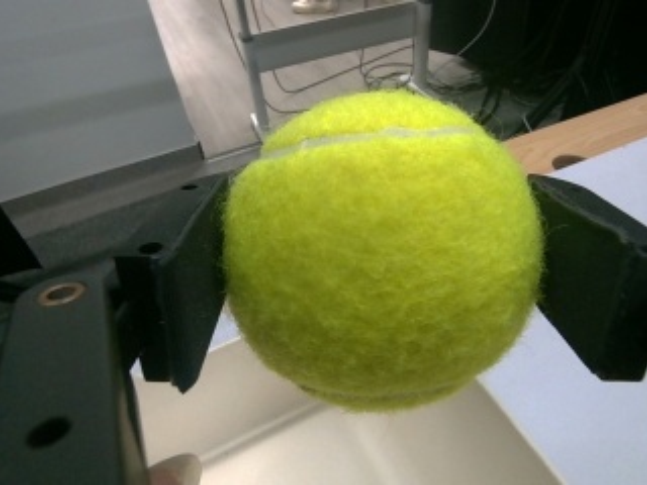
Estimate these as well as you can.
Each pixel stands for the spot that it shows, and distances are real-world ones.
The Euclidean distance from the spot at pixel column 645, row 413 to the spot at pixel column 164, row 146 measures 1750 mm.
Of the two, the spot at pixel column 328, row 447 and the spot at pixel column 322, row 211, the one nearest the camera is the spot at pixel column 322, row 211.
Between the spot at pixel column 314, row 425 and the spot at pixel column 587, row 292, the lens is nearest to the spot at pixel column 587, row 292.
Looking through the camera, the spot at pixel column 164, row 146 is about 1741 mm away.
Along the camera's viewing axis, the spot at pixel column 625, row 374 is 82 mm out.
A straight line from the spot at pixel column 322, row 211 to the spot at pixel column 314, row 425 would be 256 mm long.
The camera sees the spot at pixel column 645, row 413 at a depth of 283 mm.
